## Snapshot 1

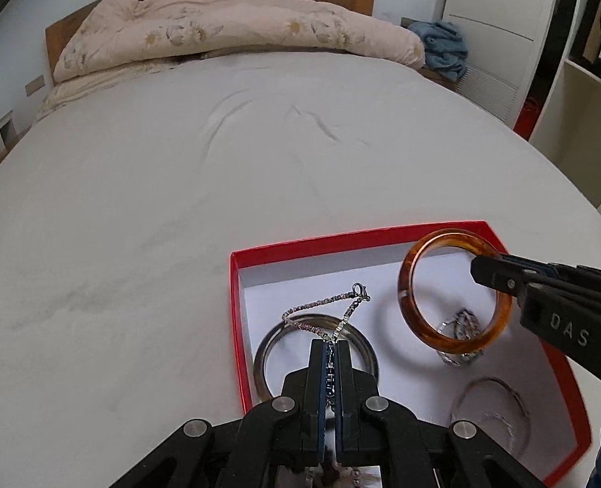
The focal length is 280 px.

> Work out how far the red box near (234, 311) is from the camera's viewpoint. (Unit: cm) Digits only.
15.5
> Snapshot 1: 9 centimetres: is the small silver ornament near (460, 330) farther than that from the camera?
Yes.
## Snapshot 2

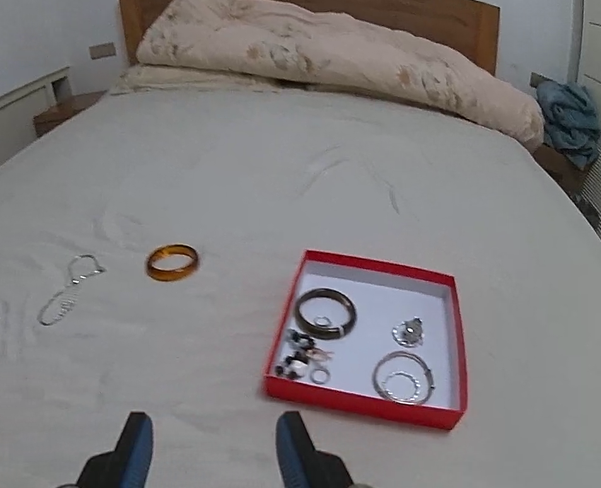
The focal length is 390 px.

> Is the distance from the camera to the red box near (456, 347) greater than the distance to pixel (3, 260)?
No.
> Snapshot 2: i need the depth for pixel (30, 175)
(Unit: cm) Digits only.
82.0
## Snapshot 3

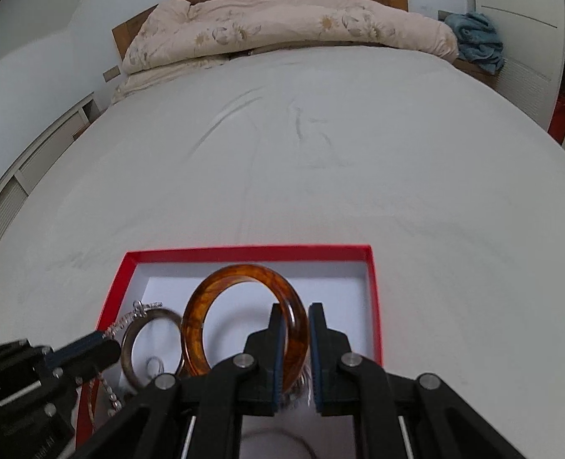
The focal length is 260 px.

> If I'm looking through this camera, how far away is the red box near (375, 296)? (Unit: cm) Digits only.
12.8
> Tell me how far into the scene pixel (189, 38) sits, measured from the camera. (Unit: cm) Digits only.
88.7
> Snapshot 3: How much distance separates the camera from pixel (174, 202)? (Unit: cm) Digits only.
29.1
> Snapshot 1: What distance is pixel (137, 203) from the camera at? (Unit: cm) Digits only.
27.6
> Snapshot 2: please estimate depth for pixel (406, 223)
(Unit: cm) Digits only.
65.1
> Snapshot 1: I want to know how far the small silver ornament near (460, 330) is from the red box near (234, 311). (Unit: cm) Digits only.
15.1
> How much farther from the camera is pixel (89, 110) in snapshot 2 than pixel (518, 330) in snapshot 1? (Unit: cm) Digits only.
115.6
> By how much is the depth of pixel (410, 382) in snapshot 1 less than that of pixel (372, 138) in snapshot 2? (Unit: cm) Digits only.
84.9
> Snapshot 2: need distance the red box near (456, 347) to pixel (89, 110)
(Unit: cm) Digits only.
150.3
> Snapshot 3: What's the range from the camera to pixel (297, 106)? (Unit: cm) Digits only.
42.0
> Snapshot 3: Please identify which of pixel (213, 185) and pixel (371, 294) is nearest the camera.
pixel (371, 294)
